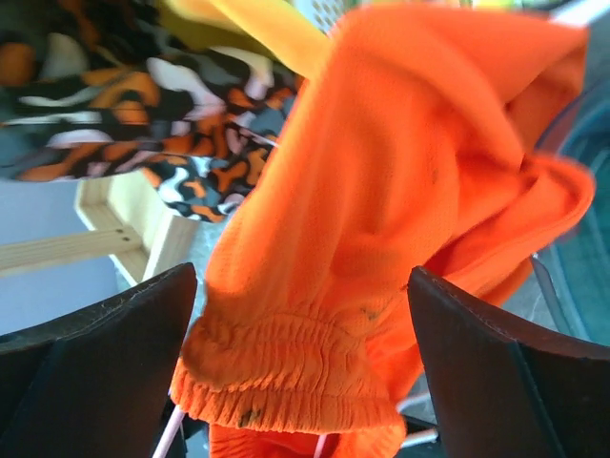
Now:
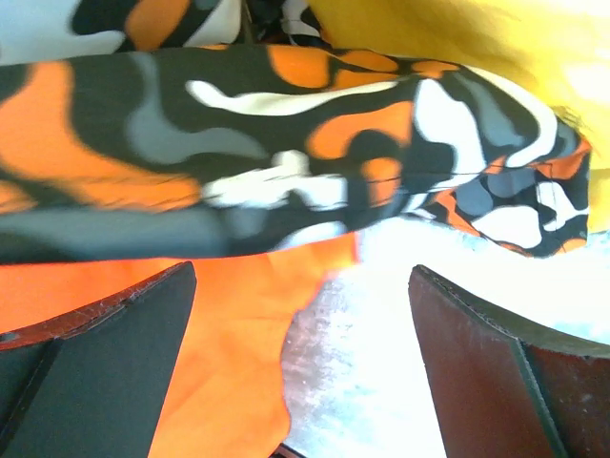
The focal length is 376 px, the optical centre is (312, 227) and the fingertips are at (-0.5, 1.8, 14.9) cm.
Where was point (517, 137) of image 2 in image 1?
[232, 77]
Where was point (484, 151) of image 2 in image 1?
[211, 89]
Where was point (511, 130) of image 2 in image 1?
[226, 73]
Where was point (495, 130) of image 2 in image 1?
[214, 76]
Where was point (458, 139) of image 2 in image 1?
[190, 85]
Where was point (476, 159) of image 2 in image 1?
[208, 95]
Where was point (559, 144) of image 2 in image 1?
[278, 78]
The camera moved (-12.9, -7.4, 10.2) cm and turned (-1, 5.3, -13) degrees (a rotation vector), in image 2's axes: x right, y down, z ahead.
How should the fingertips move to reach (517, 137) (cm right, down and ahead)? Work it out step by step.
Match in image 1: (232, 77)
Lens distortion: small
Corrected for the turn = (232, 77) rotated by (1, -5.3, 13) degrees = (232, 48)
Parallax in x = 232 - 517 = -285 px
Pixels from centre = 232 - 312 = -80 px
Depth = (focal length * move right - pixels from centre * move ahead) / parallax = (376 * (-12.9) - (-80) * 10.2) / (-285) = (-4850.4 - (-816)) / (-285) = -4034.4 / (-285) = 14.2 cm
Right of the camera = (x - centre x) * depth / focal length = (517 - 312) * 14.2 / 376 = 7.7 cm
Down from the camera = (y - centre y) * depth / focal length = (137 - 227) * 14.2 / 376 = -3.4 cm
Offset = (right, down, depth) - fingertips = (7.7, -3.4, 14.2) - (-0.5, 1.8, 14.9) = (8.2, -5.2, -0.7) cm
Between the fingers? no
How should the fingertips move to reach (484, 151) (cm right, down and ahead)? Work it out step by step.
Match in image 1: (211, 89)
Lens distortion: small
Corrected for the turn = (211, 89) rotated by (1, -5.3, 13) degrees = (208, 54)
Parallax in x = 208 - 484 = -276 px
Pixels from centre = 208 - 312 = -104 px
Depth = (focal length * move right - pixels from centre * move ahead) / parallax = (376 * (-12.9) - (-104) * 10.2) / (-276) = (-4850.4 - (-1060.8)) / (-276) = -3789.6 / (-276) = 13.7 cm
Right of the camera = (x - centre x) * depth / focal length = (484 - 312) * 13.7 / 376 = 6.3 cm
Down from the camera = (y - centre y) * depth / focal length = (151 - 227) * 13.7 / 376 = -2.8 cm
Offset = (right, down, depth) - fingertips = (6.3, -2.8, 13.7) - (-0.5, 1.8, 14.9) = (6.8, -4.6, -1.2) cm
Between the fingers? no
